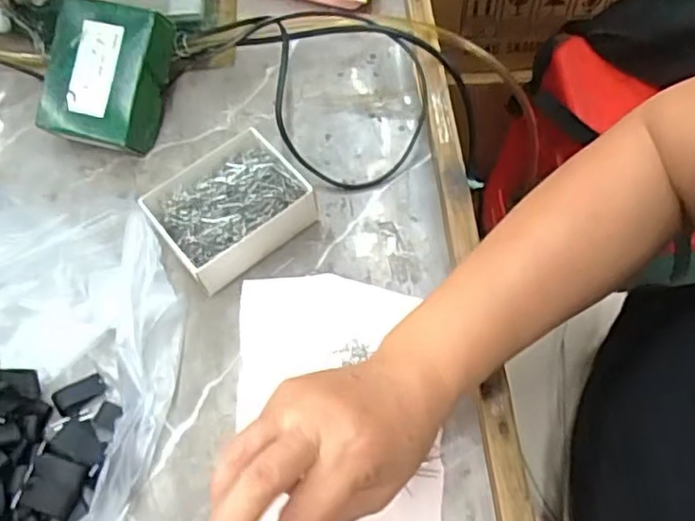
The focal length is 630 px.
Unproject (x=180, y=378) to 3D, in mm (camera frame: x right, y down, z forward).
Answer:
(-111, 78, 422)

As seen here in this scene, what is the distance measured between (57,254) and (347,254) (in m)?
0.207

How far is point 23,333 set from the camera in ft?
1.408

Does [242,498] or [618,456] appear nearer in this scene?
[242,498]

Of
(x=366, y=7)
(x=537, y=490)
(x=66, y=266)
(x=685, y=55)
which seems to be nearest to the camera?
(x=66, y=266)

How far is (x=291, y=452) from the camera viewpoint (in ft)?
0.879

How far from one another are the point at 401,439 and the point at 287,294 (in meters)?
0.179

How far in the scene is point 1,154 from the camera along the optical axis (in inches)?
20.77

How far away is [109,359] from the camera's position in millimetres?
431

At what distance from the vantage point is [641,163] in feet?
1.151

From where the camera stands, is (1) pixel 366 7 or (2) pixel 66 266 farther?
(1) pixel 366 7

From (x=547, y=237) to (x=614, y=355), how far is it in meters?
0.130

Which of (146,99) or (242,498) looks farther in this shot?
(146,99)

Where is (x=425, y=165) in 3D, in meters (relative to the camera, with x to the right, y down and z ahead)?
(0.061, -0.074, 0.494)

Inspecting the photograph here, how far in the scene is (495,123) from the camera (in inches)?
37.85

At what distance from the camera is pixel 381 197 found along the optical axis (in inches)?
19.06

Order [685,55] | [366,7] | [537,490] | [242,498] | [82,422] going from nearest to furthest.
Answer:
[242,498]
[82,422]
[537,490]
[366,7]
[685,55]

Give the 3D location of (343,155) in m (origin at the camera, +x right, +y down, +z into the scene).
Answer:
(-0.004, -0.084, 0.506)

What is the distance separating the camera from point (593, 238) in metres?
0.348

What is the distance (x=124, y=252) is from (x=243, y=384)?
0.121 metres

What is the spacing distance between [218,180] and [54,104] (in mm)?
154

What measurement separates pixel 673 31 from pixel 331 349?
0.537 metres

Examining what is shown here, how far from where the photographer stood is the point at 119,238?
1.467ft
